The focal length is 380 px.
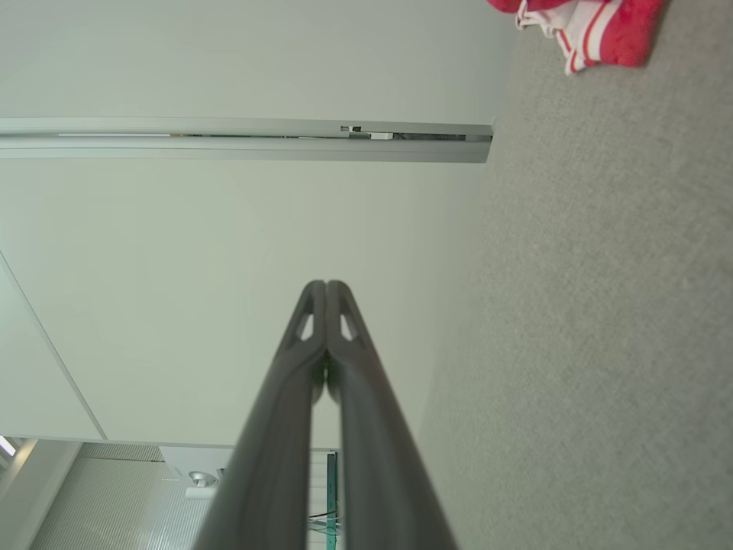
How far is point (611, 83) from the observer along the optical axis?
19.4 centimetres

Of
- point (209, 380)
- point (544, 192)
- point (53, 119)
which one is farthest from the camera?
point (209, 380)

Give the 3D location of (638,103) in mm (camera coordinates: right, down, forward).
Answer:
(124, -79, 177)

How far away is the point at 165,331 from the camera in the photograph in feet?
2.83

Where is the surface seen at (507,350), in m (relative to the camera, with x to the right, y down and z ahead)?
(0.108, 0.058, 0.298)

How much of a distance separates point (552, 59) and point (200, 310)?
80.1 centimetres

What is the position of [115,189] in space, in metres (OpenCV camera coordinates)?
(-0.468, -0.161, 0.646)

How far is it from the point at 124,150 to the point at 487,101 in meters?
0.62

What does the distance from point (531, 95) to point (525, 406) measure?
222 millimetres

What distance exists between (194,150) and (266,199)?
148 millimetres

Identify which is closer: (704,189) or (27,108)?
(704,189)

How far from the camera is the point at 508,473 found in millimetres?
292

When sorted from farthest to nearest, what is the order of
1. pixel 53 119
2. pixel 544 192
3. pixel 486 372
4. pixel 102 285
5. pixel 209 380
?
1. pixel 209 380
2. pixel 102 285
3. pixel 53 119
4. pixel 486 372
5. pixel 544 192

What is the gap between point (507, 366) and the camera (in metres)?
0.30

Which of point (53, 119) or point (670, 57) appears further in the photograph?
point (53, 119)

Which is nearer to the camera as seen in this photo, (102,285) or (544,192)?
(544,192)

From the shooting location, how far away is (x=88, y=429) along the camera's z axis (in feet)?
3.58

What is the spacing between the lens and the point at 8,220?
664 millimetres

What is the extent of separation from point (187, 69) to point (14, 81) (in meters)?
0.29

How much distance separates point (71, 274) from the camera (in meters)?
0.75

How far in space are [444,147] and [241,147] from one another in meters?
0.35

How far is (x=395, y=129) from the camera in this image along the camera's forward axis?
2.054ft

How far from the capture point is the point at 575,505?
216 millimetres
